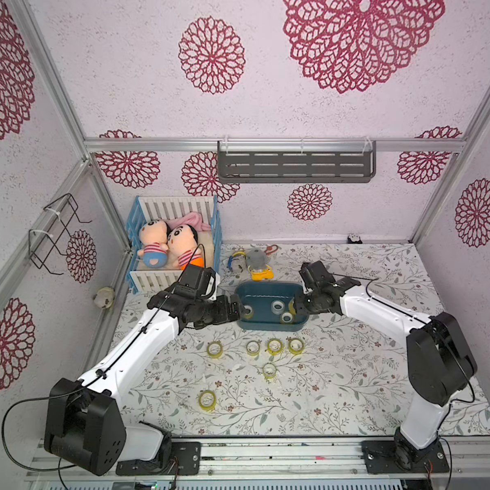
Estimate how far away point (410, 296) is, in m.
1.075
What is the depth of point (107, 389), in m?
0.430
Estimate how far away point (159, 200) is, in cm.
110.8
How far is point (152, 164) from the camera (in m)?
1.018
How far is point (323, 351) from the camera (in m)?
0.947
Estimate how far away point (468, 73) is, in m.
0.826
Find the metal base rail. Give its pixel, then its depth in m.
(224, 460), 0.770 m
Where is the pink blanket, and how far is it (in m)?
(195, 219), 1.126 m
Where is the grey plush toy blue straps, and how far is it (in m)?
(237, 261), 1.112 m
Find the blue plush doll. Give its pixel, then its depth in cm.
(154, 234), 107.4 cm
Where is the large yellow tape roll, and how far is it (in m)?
(214, 350), 0.945 m
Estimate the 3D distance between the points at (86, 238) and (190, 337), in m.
0.476
